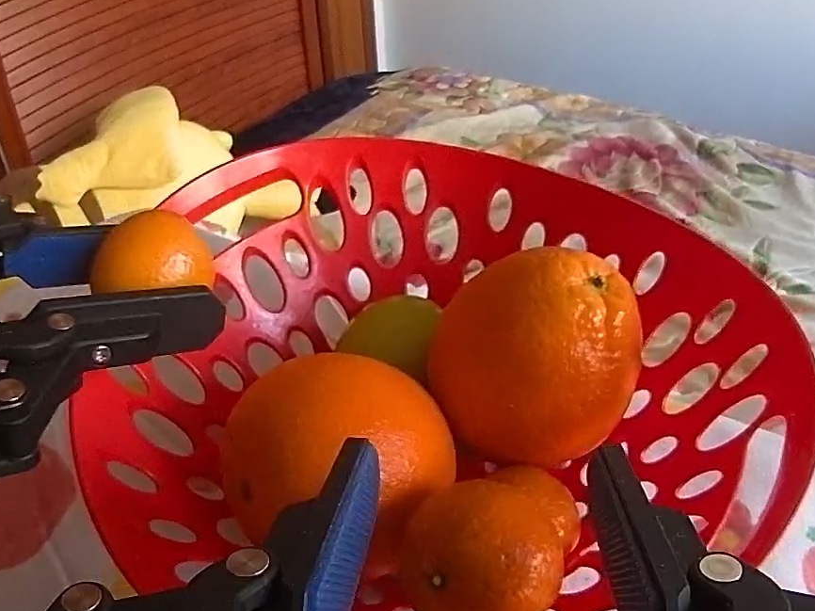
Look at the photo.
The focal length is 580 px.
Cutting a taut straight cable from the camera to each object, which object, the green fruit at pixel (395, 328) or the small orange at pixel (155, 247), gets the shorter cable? the small orange
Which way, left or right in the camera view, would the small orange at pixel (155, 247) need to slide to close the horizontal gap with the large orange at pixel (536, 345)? right
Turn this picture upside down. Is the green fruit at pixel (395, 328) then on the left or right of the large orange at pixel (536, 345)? right
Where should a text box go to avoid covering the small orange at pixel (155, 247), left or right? right
